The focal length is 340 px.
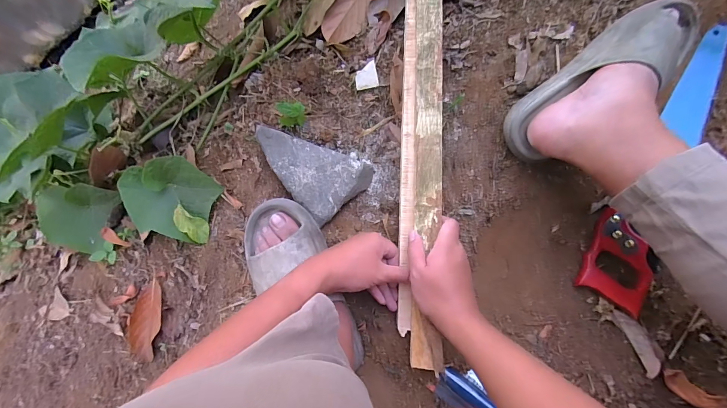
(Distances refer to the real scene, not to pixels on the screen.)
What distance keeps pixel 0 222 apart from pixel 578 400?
1897mm

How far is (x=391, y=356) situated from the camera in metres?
0.514

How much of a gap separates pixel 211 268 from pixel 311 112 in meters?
0.319

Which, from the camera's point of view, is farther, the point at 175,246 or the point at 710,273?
the point at 175,246

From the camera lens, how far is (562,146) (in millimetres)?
438

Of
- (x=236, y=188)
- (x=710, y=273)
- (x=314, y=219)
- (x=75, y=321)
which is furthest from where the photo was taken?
(x=75, y=321)

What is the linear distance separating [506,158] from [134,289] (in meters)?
0.683

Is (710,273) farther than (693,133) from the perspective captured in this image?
No

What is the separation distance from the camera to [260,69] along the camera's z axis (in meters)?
0.617

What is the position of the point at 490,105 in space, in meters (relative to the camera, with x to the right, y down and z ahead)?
(0.196, -0.152, 0.529)

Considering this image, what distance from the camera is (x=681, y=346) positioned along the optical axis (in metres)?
0.482

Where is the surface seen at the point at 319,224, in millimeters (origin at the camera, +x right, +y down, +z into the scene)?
(-66, 30, 516)

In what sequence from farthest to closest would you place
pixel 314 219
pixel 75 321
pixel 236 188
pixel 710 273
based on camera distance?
pixel 75 321, pixel 236 188, pixel 314 219, pixel 710 273

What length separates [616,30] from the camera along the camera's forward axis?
47.5cm

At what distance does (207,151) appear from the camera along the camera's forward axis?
0.631 meters

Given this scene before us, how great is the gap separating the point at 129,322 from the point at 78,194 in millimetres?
252

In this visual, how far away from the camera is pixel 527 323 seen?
1.725 feet

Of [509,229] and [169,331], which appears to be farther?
[169,331]

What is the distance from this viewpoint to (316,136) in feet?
1.857

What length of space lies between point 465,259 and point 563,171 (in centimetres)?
22.6

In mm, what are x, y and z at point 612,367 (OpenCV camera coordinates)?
(361, 238, 496)

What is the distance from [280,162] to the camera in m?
0.510

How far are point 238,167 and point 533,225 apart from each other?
48.5 cm
